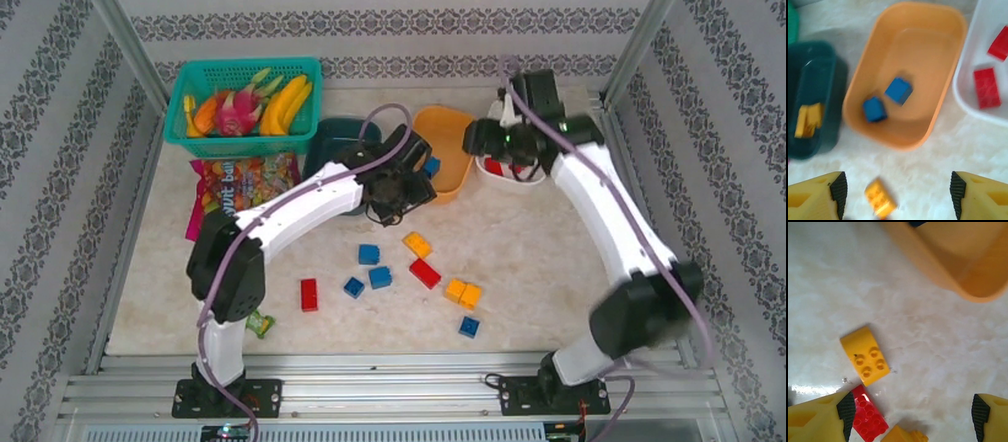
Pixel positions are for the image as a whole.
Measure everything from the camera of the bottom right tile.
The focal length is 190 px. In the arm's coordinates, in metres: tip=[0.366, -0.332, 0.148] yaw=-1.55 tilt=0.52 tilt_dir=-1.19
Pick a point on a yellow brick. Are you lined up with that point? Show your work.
Yellow brick: at (865, 355)
Going straight down, the gripper lands at: (859, 338)
Gap right in the image ≈ 0.004 m
Gap up in the image ≈ -0.018 m
Image right, in the arm's axes = (cos(yaw), sin(yaw)) = (cos(-1.55), sin(-1.55)) = (0.021, -1.000)
Image up, in the arm's axes = (-sin(yaw), cos(yaw)) = (1.000, 0.021)
Move = gap right × image right + gap up × image up = 0.004 × (0.021, -1.000) + (-0.018) × (1.000, 0.021) = (-0.018, -0.004) m
Target = tip + move = (0.366, -0.332) + (-0.018, -0.004) = (0.348, -0.336) m
Distance to move = √((-0.018)² + (-0.004)²) = 0.018 m
Lined up (within 0.02 m)? 0.018 < 0.02, so yes
